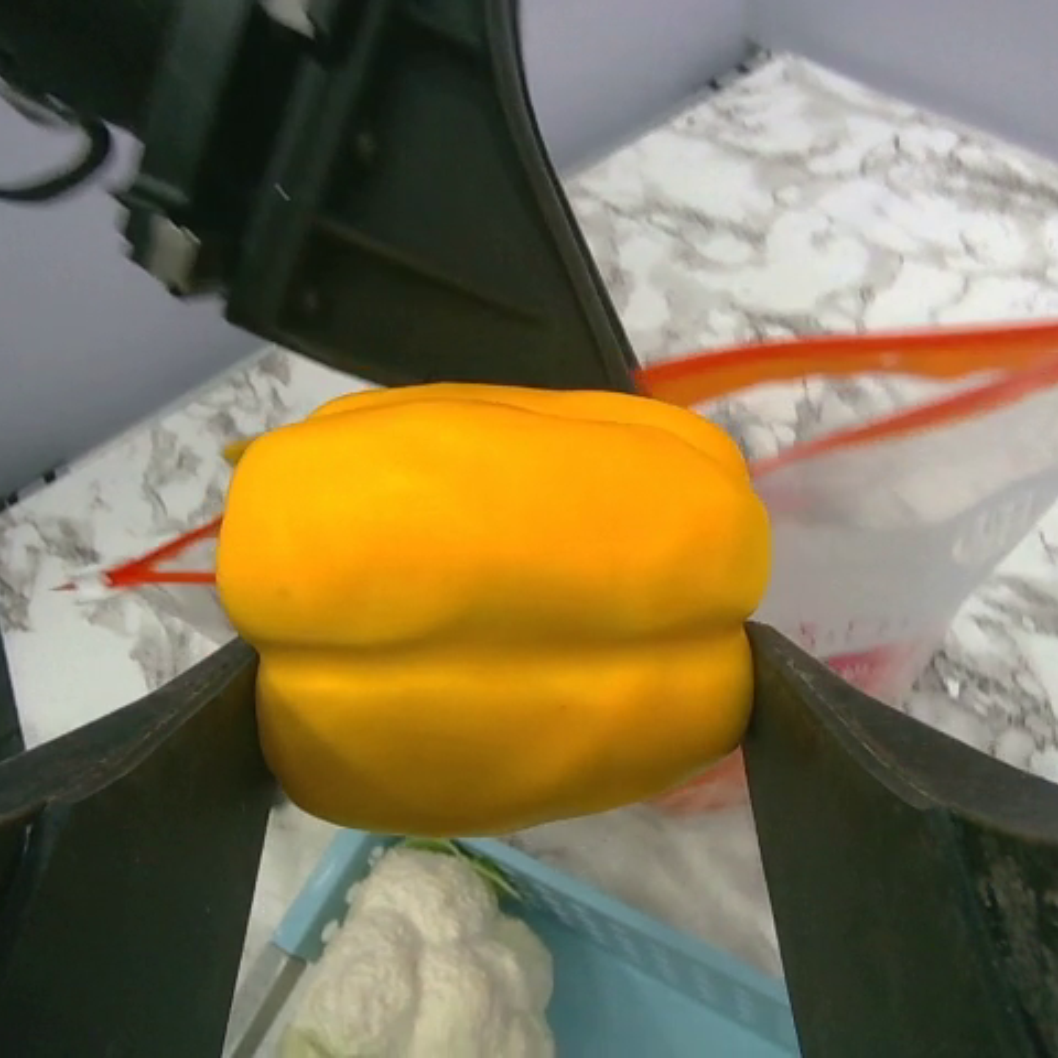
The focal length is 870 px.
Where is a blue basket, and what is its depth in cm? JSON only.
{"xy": [642, 990], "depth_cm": 33.2}
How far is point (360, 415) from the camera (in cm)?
12.2
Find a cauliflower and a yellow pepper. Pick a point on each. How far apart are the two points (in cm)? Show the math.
Cauliflower: at (426, 975), depth ≈ 26.0 cm
Yellow pepper: at (490, 585), depth ≈ 11.2 cm
Gap across the image ≈ 13.1 cm
Depth gap = 26.0 - 11.2 = 14.8 cm
Distance = √(gap across the image² + depth gap²) = √(13.1² + 14.8²) = 19.8 cm
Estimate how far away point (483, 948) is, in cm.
28.1
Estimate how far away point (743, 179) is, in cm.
60.9
